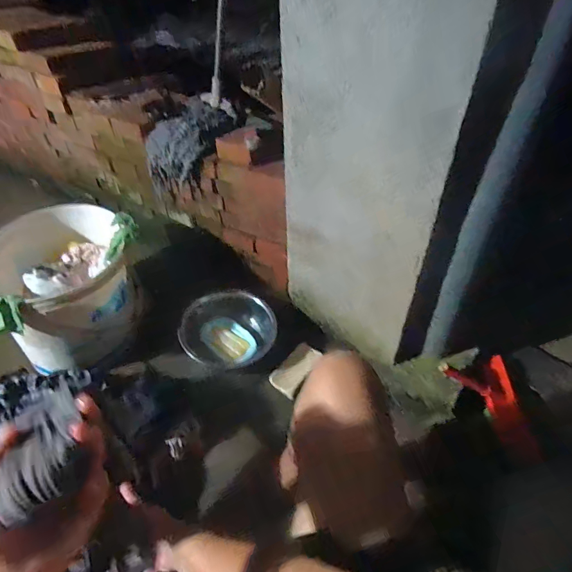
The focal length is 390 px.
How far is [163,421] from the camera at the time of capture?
705 mm

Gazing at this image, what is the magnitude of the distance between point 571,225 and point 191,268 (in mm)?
972

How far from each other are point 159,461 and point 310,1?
76.5 cm

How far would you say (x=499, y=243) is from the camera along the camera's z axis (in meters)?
0.998

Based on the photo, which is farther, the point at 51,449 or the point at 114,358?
the point at 114,358

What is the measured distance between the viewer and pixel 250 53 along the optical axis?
904mm

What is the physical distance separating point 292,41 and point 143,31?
568 millimetres

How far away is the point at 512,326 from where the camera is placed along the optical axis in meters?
1.046

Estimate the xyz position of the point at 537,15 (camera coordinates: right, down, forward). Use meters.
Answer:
(0.315, -0.338, 0.483)

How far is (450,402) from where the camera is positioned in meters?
0.864

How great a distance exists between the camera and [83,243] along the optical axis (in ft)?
3.059

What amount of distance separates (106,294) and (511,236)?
95.1cm

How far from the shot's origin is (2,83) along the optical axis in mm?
1094

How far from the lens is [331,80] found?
0.618 m

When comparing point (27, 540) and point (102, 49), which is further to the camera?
point (102, 49)

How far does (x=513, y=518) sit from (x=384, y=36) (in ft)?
3.491

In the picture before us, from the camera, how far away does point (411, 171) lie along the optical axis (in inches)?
25.00

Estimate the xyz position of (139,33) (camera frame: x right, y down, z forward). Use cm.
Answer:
(-36.7, -63.2, 96.5)

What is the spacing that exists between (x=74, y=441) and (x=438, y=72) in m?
0.595

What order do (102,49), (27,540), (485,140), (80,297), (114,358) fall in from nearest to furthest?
(27,540) → (485,140) → (80,297) → (114,358) → (102,49)

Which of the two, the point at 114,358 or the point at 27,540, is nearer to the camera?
the point at 27,540

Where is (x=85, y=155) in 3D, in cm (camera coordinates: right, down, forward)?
(-56.8, -37.0, 109.8)

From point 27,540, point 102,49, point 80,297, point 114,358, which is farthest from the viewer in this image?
point 102,49
